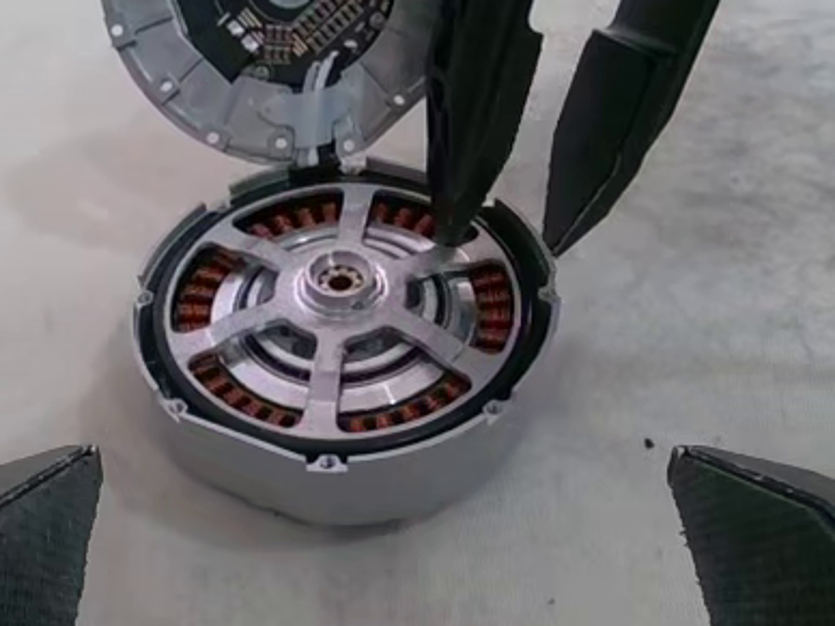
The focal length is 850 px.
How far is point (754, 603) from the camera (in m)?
0.09
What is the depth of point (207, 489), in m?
0.18
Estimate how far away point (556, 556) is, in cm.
17.0
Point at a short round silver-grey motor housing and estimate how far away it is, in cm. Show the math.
Position in the image: (341, 362)
Edge pixels: (143, 274), (516, 399)
Size in pixels = √((516 − 143)² + (399 − 274)²) = 393 px
True size ≈ 8.5 cm
Distance = focal length × true size ÷ size in pixels = 850 × 8.5 ÷ 393 = 18.4 cm
